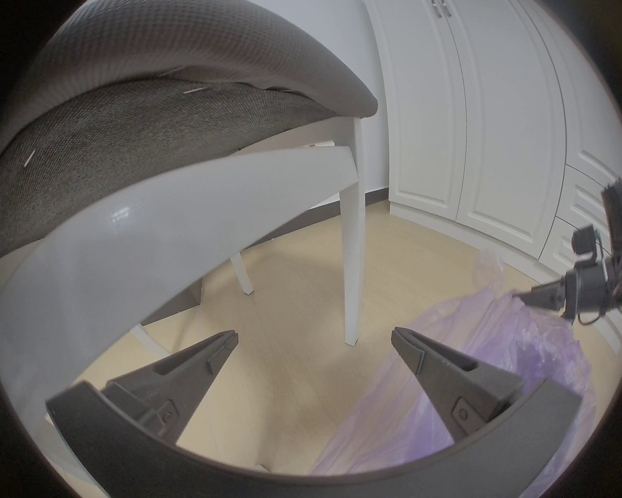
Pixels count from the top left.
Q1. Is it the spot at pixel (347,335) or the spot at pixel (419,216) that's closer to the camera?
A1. the spot at pixel (347,335)

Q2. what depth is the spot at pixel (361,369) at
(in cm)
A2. 30.3cm

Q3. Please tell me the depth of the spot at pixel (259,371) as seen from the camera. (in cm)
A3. 32.1cm

